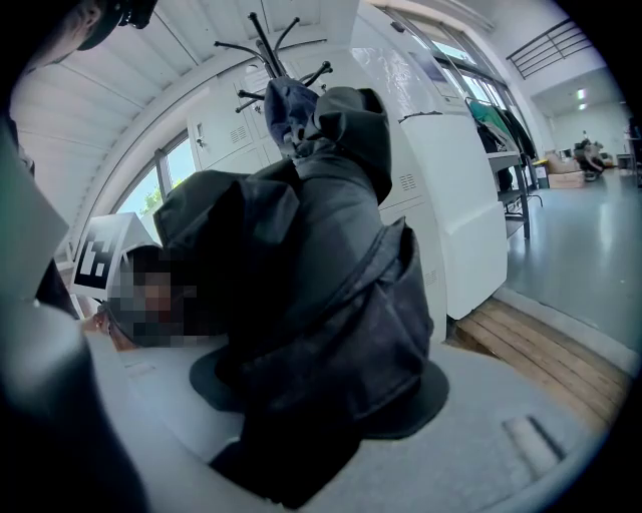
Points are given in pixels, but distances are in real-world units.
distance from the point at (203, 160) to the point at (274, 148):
32.7 cm
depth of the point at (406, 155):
51.6 cm
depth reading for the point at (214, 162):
50.0 cm
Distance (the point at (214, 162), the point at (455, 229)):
106.7 cm
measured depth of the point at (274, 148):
50.3 cm
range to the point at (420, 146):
47.4 cm
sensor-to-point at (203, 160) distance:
49.5 cm
